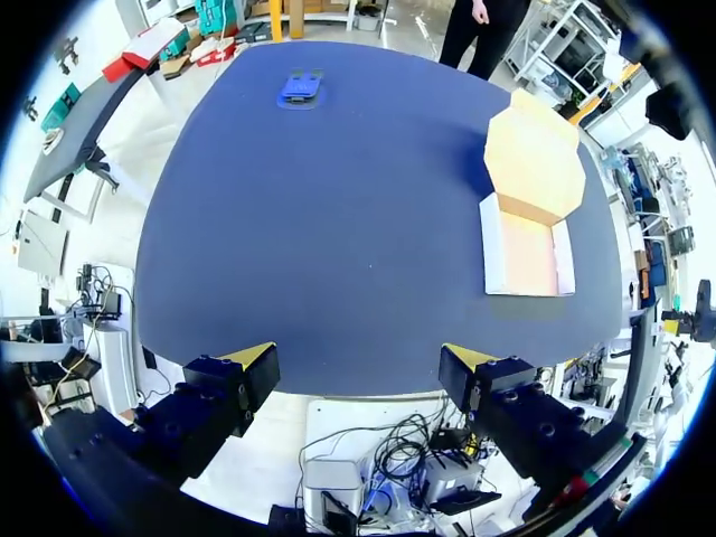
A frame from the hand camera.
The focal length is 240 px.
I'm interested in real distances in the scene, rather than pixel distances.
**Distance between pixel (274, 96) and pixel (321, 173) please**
20.0 centimetres

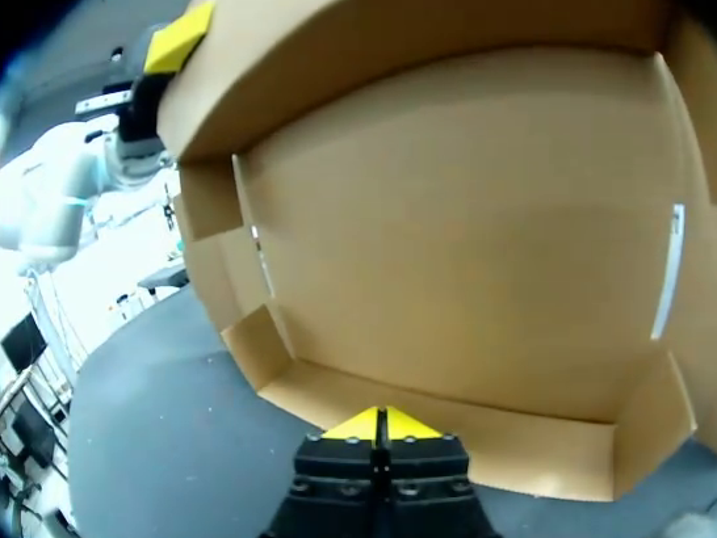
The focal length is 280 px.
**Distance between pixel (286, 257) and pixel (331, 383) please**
7.5 centimetres

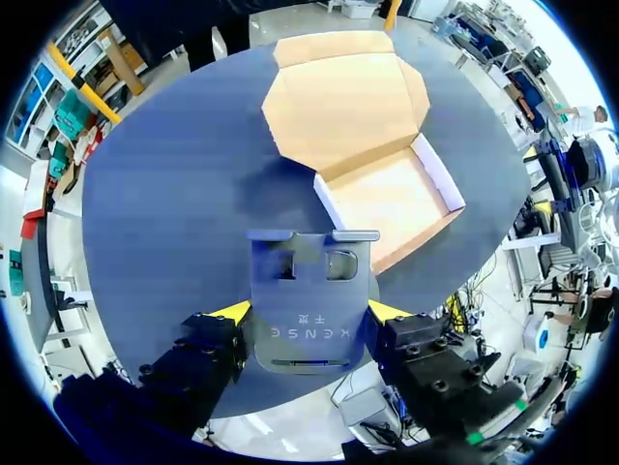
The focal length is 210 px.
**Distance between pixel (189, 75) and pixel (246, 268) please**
47.9 centimetres

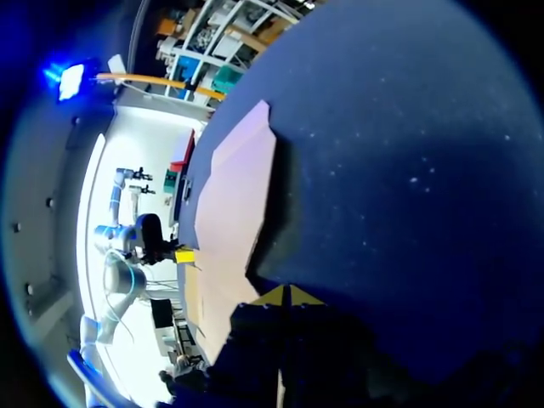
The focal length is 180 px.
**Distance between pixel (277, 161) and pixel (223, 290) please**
15.2 centimetres

